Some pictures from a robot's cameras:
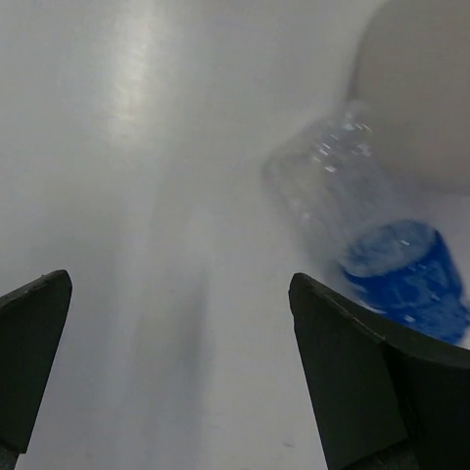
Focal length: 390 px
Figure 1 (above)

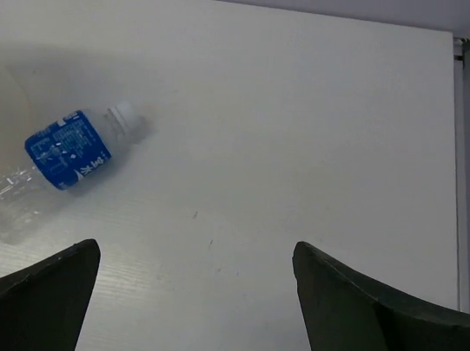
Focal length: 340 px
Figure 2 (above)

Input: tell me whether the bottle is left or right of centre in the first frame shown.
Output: right
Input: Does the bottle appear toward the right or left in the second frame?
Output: left
